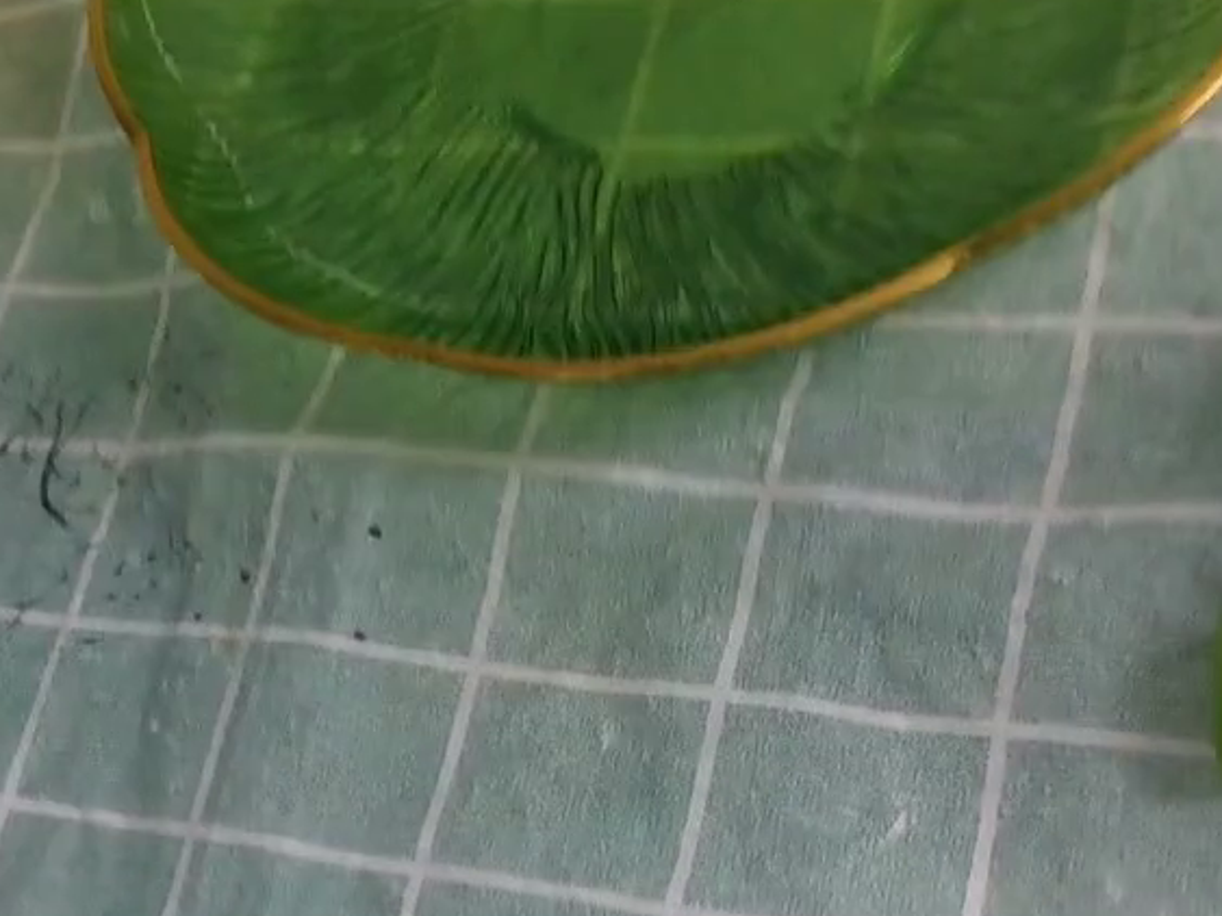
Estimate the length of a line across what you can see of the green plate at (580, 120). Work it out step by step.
Physical size ≈ 20.5 cm
Edge pixels: (122, 120), (1186, 120)
Size in the image = 1186 - 122 = 1064 px
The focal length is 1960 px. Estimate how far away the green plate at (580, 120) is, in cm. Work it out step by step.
Depth = focal length * physical size / size in the image = 1960 * 20.5 / 1064 = 37.8 cm
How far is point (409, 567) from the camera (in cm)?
37.3
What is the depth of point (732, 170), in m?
0.387
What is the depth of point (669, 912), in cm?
32.9
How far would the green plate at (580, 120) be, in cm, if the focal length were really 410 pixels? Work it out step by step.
Depth = focal length * physical size / size in the image = 410 * 20.5 / 1064 = 7.9 cm
